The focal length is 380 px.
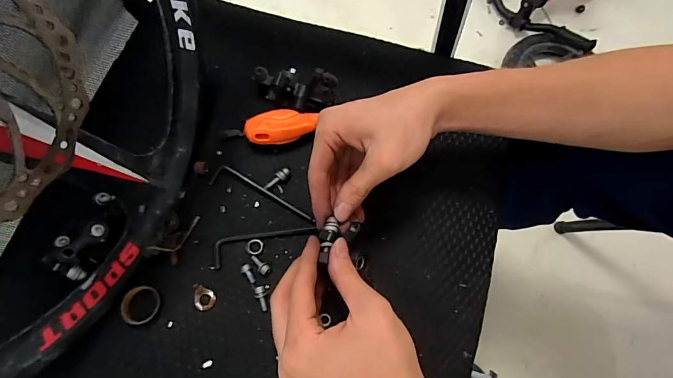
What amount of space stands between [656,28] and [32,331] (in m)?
1.44

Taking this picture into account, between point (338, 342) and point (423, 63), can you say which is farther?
point (423, 63)

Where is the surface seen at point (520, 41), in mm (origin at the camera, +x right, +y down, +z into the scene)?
(470, -375, 957)

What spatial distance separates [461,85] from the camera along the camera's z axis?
11.23 inches

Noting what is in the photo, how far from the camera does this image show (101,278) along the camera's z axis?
1.059 feet

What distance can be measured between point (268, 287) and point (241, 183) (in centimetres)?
10.5

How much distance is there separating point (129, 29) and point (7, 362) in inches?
15.19

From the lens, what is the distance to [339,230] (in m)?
0.30

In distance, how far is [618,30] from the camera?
1.01 metres

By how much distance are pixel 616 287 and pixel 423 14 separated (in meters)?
0.81

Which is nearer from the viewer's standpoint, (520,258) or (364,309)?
(364,309)

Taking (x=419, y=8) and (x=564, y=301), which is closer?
(x=564, y=301)

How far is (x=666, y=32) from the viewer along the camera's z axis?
3.341ft

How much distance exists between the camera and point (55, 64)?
0.22m

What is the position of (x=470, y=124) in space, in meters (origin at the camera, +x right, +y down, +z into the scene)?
(0.107, -0.052, 0.299)

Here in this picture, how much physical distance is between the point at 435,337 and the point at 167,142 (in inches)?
12.06

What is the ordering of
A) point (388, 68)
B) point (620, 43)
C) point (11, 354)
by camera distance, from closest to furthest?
point (11, 354), point (388, 68), point (620, 43)

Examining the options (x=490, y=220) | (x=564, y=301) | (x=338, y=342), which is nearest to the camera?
(x=338, y=342)

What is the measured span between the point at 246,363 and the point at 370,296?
0.465 ft

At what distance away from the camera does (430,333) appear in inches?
13.08

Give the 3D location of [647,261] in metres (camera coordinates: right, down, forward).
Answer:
(0.690, 0.161, 0.832)

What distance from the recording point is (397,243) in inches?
14.02

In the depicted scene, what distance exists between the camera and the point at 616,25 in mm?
1011
